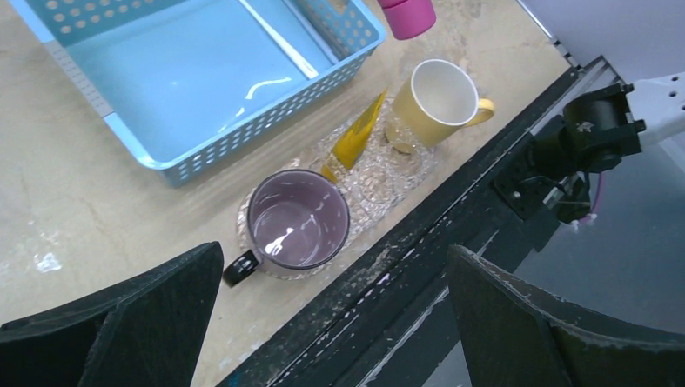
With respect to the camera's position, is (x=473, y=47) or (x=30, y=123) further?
(x=473, y=47)

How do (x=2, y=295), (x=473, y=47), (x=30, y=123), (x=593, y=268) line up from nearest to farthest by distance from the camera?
1. (x=2, y=295)
2. (x=30, y=123)
3. (x=593, y=268)
4. (x=473, y=47)

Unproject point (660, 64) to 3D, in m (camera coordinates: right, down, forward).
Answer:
(0.536, -0.217, 0.611)

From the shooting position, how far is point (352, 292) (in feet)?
1.352

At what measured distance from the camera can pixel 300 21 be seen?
1.622 feet

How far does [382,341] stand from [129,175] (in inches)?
12.28

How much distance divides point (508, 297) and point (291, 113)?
1.252ft

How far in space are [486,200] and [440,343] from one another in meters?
0.196

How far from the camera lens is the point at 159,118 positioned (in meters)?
0.403

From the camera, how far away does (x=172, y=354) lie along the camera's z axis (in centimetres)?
10.9

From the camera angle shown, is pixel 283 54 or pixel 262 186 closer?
pixel 262 186

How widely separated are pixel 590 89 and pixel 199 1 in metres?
0.633

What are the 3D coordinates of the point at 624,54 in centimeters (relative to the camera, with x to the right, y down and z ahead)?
(49.6, -24.5, 63.8)

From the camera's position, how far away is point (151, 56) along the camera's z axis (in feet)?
1.380

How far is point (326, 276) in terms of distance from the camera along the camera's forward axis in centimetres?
41.0

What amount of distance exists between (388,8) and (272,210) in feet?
0.769

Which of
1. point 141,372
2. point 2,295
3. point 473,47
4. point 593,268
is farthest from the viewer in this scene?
point 473,47

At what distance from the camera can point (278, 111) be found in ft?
1.300

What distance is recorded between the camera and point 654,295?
20.86 inches

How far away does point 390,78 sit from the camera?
1.692 feet

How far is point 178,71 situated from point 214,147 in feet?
0.460

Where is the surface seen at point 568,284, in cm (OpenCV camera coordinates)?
(30.2, 12.2, 49.1)
